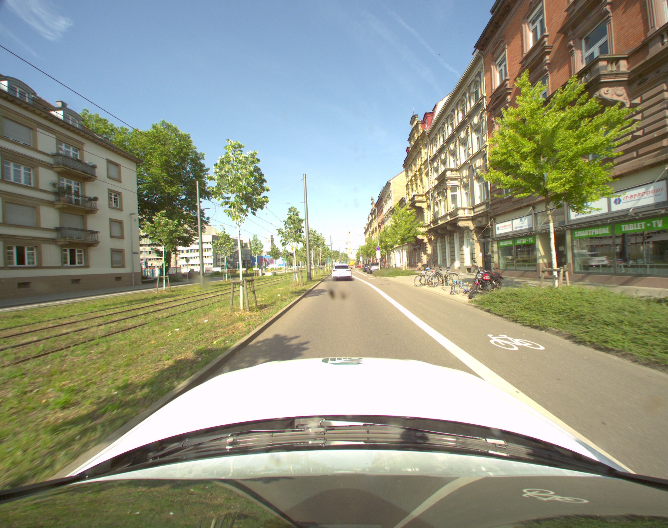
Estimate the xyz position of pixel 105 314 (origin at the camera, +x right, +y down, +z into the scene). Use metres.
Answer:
(-9.09, 2.01, 9.73)

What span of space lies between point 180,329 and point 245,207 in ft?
13.0

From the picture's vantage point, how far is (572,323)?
4908 millimetres

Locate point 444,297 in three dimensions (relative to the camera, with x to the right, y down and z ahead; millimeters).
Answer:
(4410, 1451, 10371)

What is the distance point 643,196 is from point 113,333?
57.2 ft

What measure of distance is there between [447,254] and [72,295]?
34.0 meters

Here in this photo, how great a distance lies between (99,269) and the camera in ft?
82.5

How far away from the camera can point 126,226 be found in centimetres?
2854

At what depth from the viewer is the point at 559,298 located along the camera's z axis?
5.99m

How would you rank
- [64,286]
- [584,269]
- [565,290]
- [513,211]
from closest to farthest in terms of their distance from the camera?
[565,290] < [584,269] < [513,211] < [64,286]

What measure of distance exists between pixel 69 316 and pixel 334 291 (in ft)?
35.4

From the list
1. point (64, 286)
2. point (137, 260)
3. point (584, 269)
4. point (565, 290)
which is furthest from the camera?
point (137, 260)

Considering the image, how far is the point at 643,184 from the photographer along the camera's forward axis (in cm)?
889

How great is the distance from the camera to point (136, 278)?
29548 millimetres

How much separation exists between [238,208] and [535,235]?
51.3 feet

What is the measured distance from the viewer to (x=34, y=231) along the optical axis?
791 inches

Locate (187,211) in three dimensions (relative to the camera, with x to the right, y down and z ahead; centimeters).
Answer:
(-2198, -735, 3633)

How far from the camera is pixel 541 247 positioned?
13875 millimetres

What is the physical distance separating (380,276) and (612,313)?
22.5 metres

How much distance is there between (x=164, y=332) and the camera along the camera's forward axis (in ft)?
20.8

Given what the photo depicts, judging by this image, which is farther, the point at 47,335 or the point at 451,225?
the point at 451,225

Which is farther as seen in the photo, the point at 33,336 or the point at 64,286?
the point at 64,286
